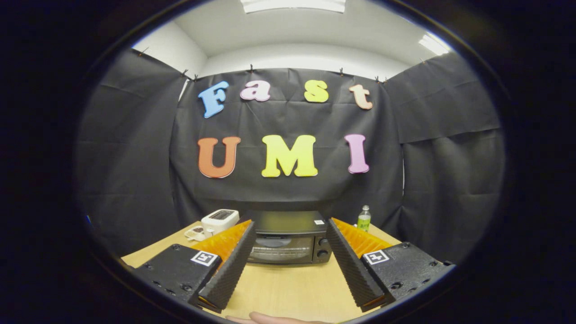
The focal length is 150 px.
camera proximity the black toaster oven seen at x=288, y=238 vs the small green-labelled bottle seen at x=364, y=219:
black toaster oven
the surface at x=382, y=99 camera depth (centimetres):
105
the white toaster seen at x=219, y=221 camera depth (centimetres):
51
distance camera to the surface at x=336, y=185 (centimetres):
89
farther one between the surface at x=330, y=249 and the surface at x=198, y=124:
surface at x=198, y=124
